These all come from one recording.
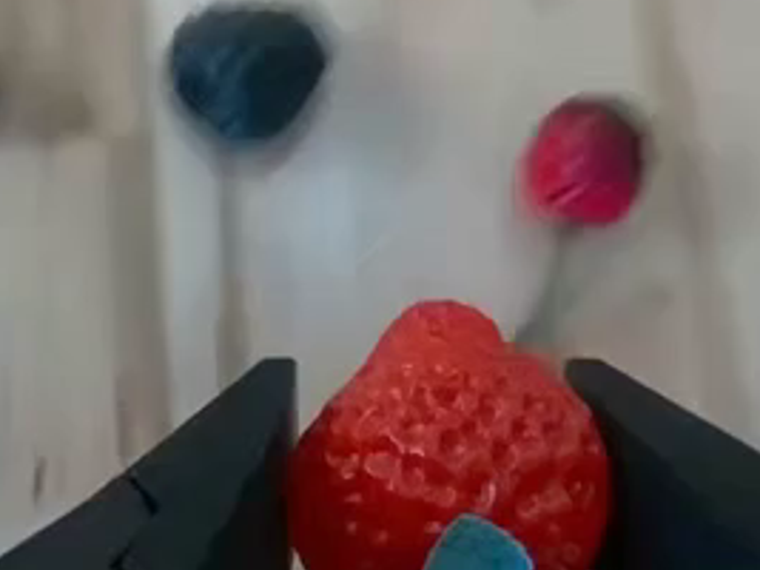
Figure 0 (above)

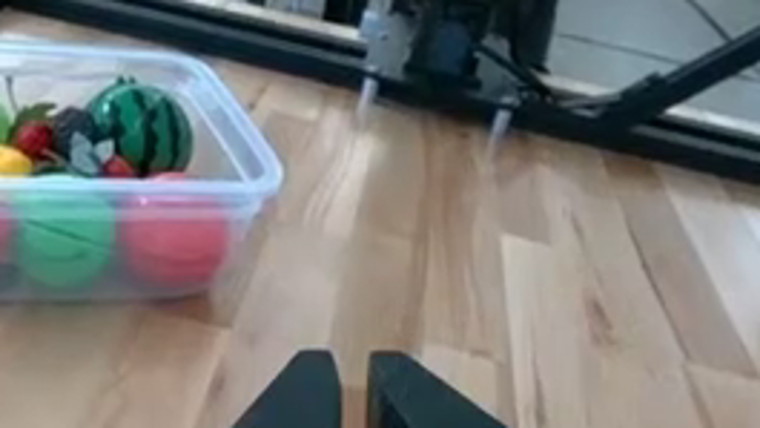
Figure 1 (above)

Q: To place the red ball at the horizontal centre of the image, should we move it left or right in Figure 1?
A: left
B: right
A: B: right
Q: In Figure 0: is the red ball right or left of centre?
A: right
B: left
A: A: right
